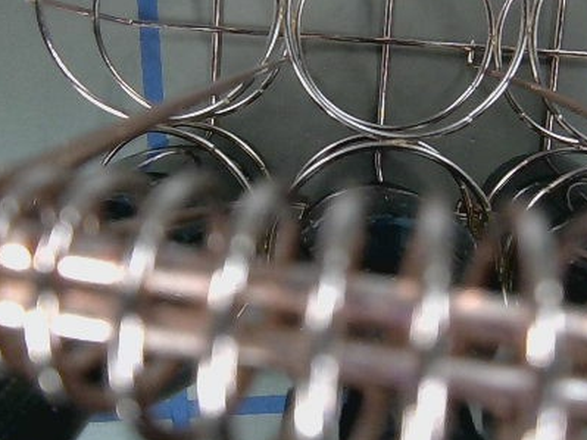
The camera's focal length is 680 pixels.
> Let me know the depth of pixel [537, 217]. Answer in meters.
About 0.189 meters
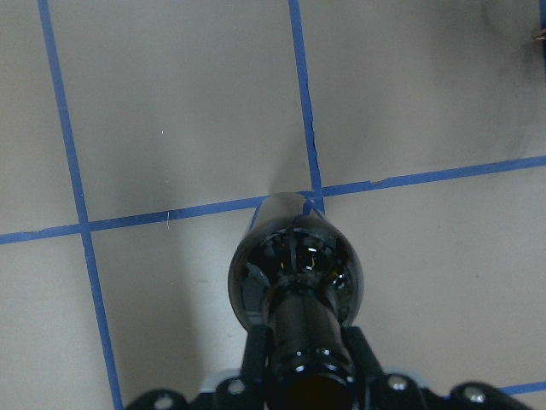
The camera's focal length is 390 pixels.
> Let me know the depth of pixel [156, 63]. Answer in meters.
About 0.388 meters
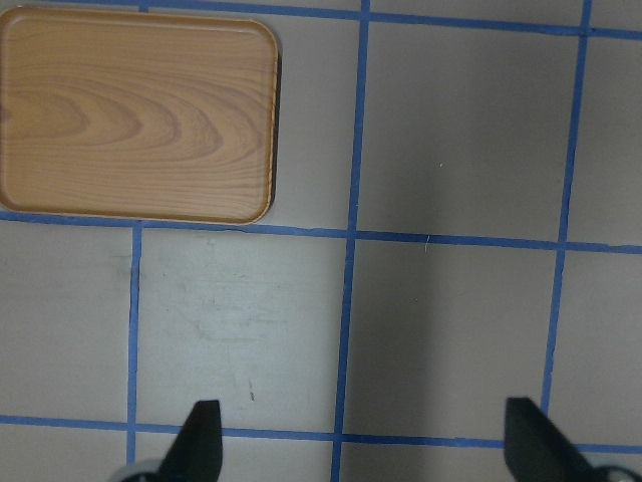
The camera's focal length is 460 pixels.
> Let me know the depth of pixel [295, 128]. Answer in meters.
About 0.517 meters
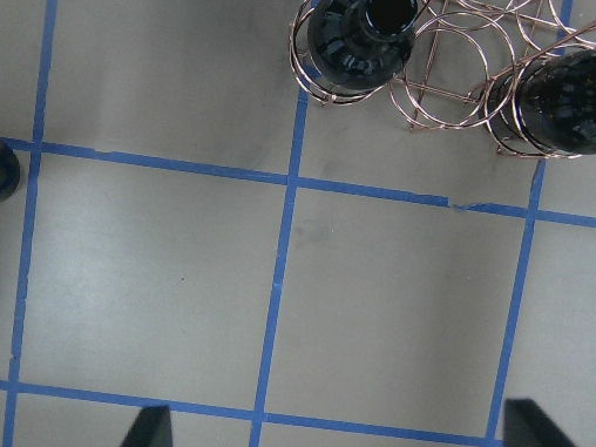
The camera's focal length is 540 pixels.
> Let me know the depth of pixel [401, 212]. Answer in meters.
About 0.529 meters
